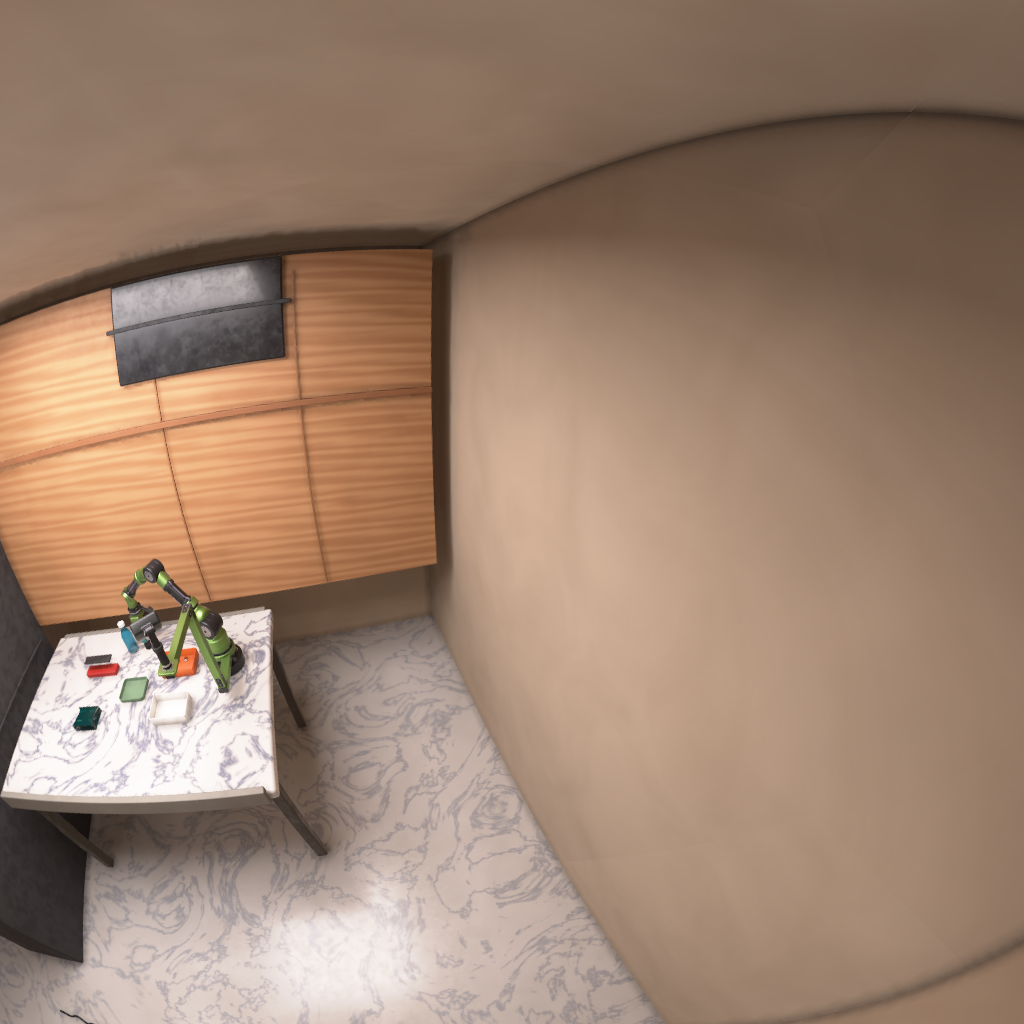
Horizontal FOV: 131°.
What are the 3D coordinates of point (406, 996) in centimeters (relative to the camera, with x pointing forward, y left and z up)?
(93.3, 39.9, -183.3)

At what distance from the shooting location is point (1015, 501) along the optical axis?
0.239 m

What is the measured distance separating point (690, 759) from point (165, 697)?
1807 millimetres

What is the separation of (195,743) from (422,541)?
4.459 ft

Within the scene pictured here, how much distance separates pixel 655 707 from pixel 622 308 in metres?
0.826

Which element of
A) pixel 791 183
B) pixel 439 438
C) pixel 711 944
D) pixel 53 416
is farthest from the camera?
pixel 439 438

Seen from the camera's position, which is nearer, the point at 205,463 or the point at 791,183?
the point at 791,183

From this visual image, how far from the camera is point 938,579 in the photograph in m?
0.334

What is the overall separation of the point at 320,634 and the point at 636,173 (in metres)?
3.041

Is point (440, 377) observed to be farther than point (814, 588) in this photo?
Yes

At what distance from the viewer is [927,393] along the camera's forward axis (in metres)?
0.322

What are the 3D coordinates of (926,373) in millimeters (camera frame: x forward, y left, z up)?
(318, -447, 149)

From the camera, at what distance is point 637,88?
377mm

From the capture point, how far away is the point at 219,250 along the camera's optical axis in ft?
4.592

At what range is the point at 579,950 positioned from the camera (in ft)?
3.796

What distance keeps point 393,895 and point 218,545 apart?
170.4cm

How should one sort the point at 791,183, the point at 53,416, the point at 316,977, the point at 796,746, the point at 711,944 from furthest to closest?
the point at 53,416 > the point at 316,977 > the point at 711,944 > the point at 796,746 > the point at 791,183

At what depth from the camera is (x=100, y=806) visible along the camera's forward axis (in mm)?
797

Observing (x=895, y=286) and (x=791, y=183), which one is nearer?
(x=895, y=286)

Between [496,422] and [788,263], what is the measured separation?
1.098 metres

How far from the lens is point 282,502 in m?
1.737

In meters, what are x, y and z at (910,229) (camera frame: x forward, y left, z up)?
(0.278, -0.437, 0.310)

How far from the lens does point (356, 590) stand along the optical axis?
278.3cm
